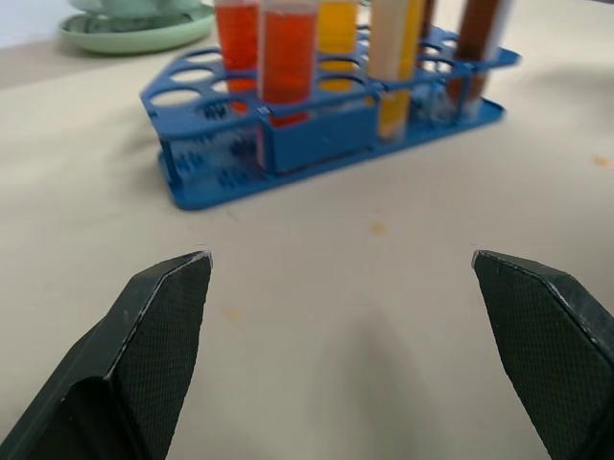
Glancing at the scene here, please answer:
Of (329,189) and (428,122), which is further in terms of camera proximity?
(428,122)

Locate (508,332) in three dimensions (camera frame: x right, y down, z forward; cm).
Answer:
(4.6, 2.3, 8.5)

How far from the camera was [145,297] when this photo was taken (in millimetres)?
68

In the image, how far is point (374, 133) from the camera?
0.23 metres

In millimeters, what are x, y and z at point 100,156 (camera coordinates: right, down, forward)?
(-137, -51, 247)

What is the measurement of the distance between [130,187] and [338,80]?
137 millimetres

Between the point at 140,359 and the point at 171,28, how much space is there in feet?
1.53

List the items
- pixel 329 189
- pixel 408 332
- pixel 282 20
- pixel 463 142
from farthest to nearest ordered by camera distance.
pixel 463 142, pixel 329 189, pixel 282 20, pixel 408 332

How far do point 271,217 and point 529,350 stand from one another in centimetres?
13.8

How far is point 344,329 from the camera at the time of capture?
0.451 ft

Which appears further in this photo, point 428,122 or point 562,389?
point 428,122

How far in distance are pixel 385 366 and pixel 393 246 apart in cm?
6.3

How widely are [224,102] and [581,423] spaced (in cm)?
19.7

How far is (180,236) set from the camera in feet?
0.61

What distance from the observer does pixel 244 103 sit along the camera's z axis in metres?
0.20

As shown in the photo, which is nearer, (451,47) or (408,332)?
(408,332)

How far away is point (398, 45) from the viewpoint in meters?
0.20

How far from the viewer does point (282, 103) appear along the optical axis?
19.5 cm

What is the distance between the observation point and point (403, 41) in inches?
7.96

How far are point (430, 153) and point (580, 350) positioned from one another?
0.19 m

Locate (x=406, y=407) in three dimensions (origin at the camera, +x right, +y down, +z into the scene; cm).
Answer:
(3.0, 5.3, 11.4)

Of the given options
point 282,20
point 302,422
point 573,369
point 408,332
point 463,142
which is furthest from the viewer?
point 463,142

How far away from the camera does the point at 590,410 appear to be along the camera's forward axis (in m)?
0.06
